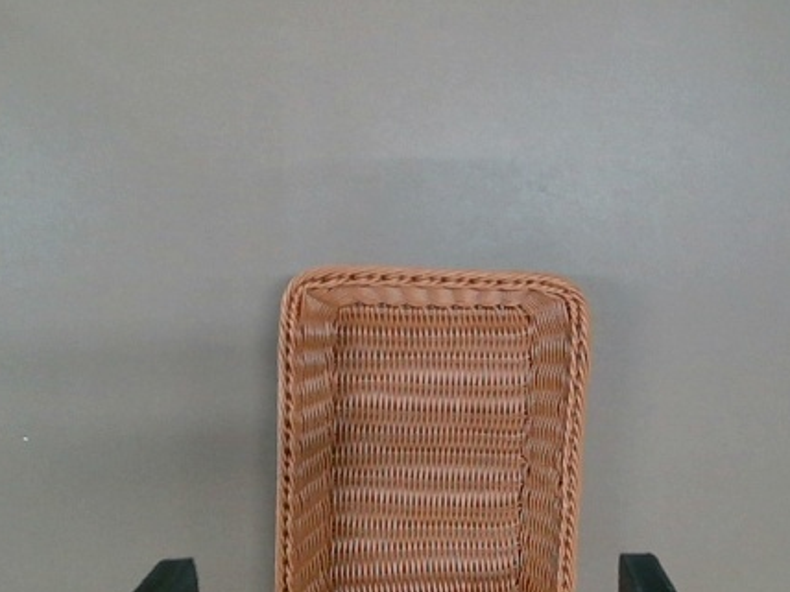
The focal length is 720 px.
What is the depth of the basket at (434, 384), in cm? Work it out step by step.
Actual span ≈ 24.0 cm
Edges: (279, 471), (578, 475)
Span in pixels = √((578 - 279)² + (475 - 471)²) = 299 px
Depth = focal length × actual span / span in pixels = 720 × 24.0 / 299 = 57.8 cm
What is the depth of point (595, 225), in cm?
61.5
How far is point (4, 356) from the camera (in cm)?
61.0
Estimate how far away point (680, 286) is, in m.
0.622
